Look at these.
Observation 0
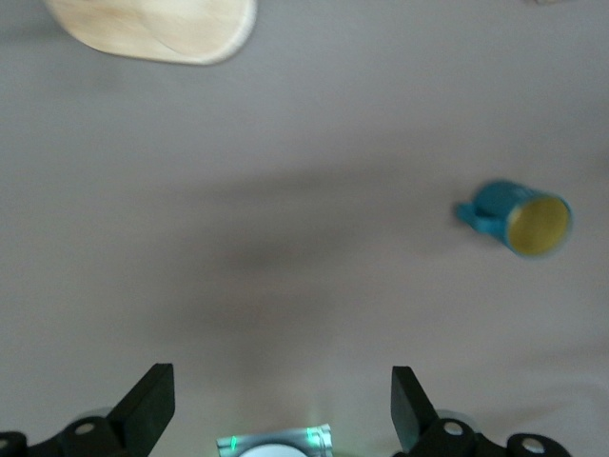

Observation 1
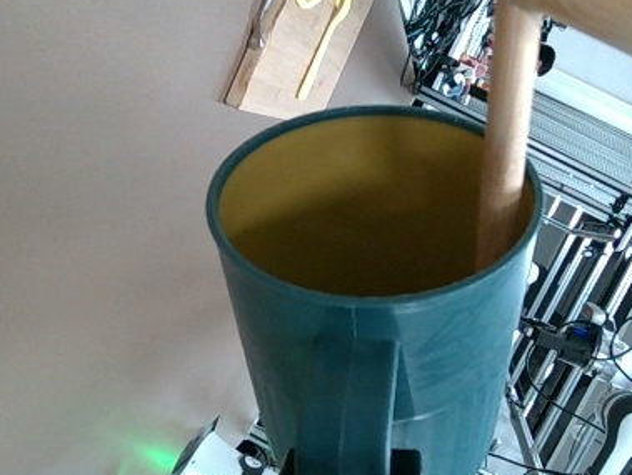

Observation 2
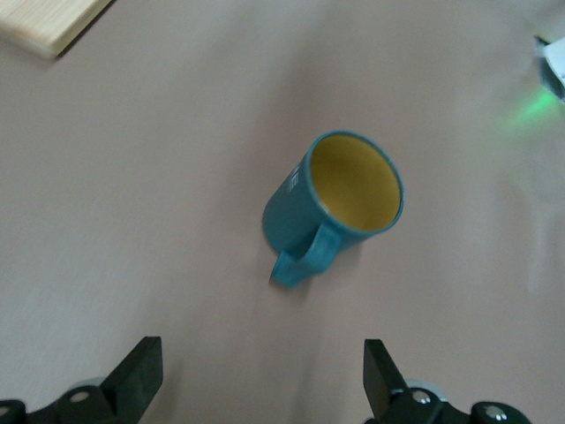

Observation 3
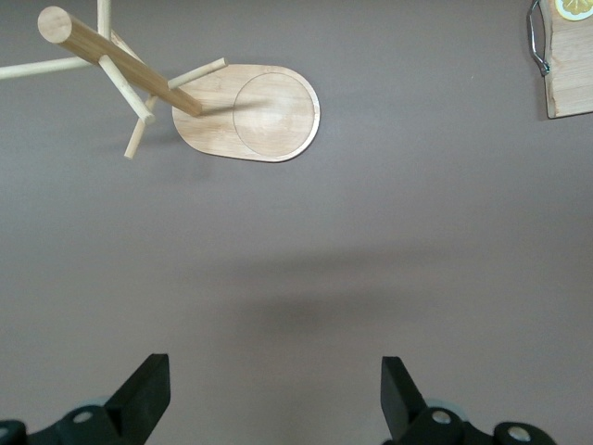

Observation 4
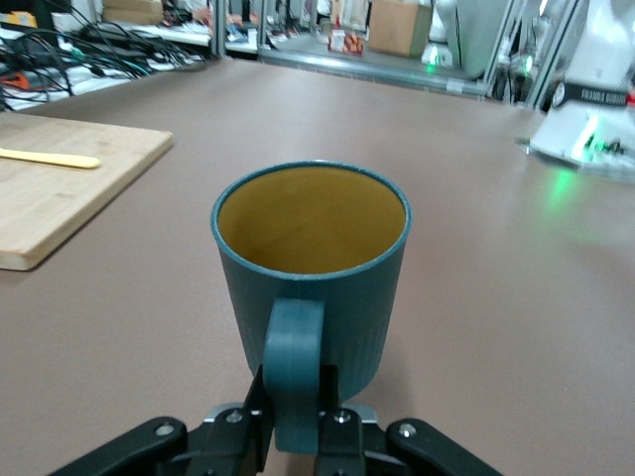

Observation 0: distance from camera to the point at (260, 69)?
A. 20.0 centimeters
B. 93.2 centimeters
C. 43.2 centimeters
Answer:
C.
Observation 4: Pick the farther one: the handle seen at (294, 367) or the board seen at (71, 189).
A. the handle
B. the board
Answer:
B.
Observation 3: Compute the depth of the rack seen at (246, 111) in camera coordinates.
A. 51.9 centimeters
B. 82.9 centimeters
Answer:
A.
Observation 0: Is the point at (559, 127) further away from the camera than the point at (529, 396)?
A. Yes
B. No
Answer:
B.
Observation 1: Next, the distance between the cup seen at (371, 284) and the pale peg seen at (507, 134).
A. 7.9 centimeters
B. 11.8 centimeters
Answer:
A.
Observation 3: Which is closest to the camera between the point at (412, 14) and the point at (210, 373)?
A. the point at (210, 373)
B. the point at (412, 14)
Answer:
B.
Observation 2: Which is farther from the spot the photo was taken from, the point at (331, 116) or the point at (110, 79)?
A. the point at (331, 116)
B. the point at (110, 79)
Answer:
A.
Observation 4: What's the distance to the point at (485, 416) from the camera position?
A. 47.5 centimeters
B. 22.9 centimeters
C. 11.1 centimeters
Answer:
B.
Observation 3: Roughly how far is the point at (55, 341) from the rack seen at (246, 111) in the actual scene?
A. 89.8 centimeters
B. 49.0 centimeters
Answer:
B.
